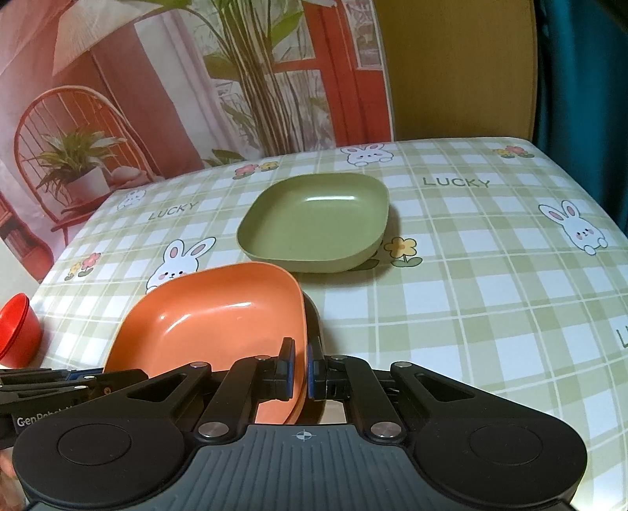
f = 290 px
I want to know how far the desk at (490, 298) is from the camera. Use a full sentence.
The estimated depth of the desk at (490, 298) from the camera is 0.212 m.
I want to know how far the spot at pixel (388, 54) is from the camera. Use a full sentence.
The estimated depth of the spot at pixel (388, 54) from the camera is 0.380 m.
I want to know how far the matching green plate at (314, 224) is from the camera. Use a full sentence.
The estimated depth of the matching green plate at (314, 224) from the camera is 0.323 m.
